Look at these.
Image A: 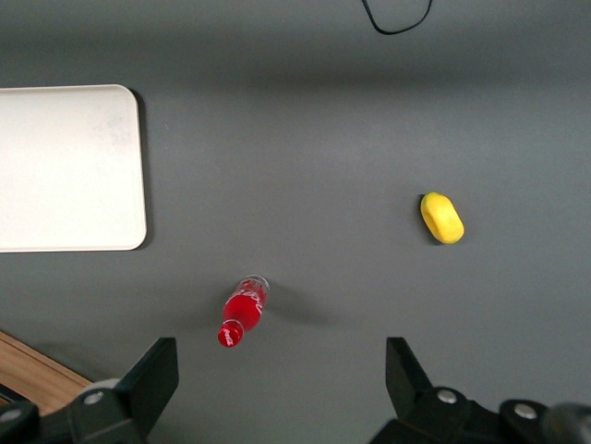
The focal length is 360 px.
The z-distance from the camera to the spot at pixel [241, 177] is 586 millimetres.
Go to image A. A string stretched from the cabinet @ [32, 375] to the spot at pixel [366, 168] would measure 643 millimetres.
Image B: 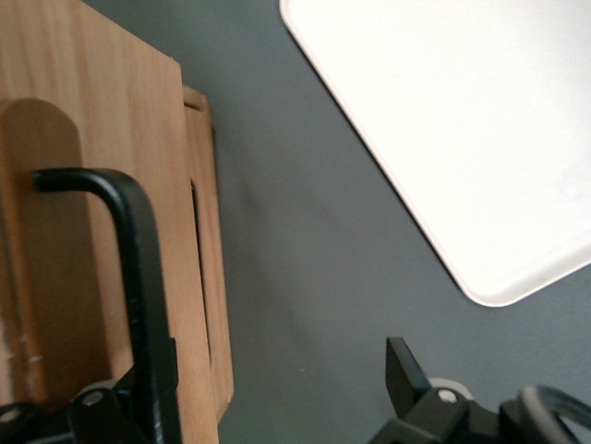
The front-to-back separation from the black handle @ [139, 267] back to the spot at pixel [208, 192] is 256 millimetres.
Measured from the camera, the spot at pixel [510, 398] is 372 millimetres away.
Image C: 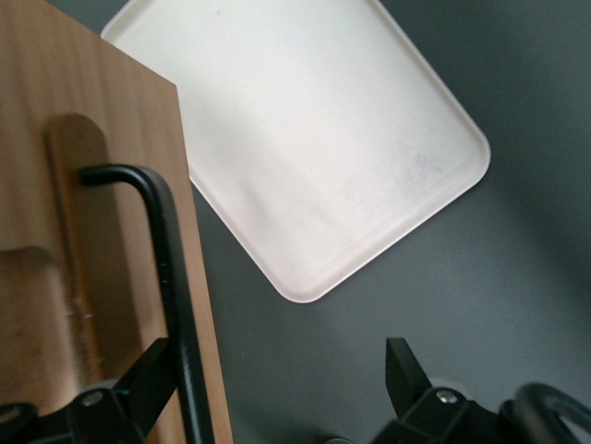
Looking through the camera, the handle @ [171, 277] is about 136 millimetres away.
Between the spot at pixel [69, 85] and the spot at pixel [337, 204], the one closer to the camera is the spot at pixel [69, 85].
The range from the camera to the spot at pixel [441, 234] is 379 millimetres.
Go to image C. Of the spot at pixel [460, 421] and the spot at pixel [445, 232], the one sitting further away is the spot at pixel [445, 232].
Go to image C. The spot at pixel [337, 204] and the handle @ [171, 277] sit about 273 millimetres from each other.
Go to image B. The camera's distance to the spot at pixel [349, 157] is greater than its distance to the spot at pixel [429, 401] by 267 millimetres.
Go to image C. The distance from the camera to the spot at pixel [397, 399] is 115 millimetres.
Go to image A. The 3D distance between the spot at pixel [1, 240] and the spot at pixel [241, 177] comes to 432 millimetres.
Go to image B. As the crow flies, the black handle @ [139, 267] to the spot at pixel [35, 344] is 41 millimetres.
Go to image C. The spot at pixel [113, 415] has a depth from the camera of 92 millimetres.
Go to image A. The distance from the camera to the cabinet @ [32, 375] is 580 millimetres.
